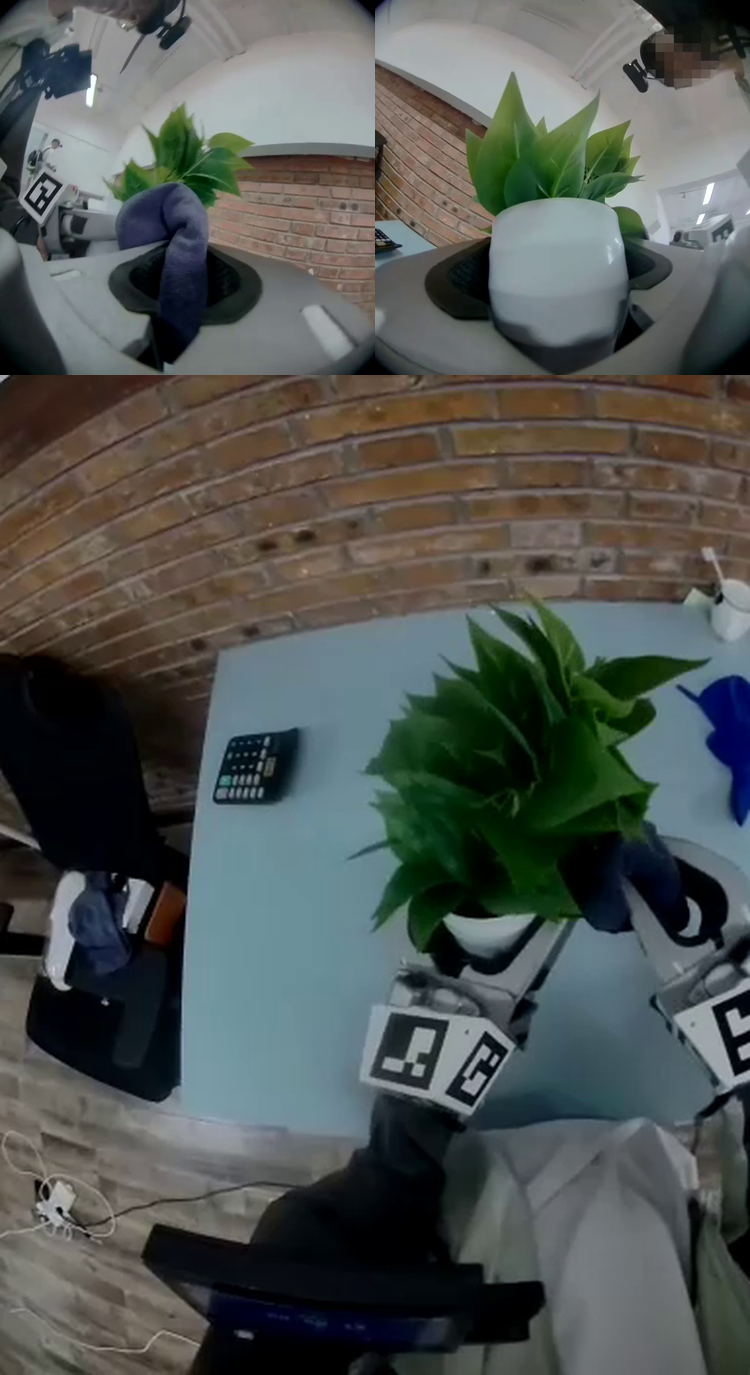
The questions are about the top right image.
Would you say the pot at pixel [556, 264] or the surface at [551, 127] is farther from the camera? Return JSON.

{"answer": "surface at [551, 127]"}

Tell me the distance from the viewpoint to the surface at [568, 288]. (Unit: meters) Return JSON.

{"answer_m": 0.047}

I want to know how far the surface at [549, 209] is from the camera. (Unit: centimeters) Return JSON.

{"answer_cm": 7.0}

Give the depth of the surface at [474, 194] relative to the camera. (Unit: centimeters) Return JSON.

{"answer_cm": 45.9}

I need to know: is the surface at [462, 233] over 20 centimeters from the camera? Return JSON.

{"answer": true}

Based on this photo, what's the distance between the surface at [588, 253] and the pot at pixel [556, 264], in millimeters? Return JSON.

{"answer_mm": 19}

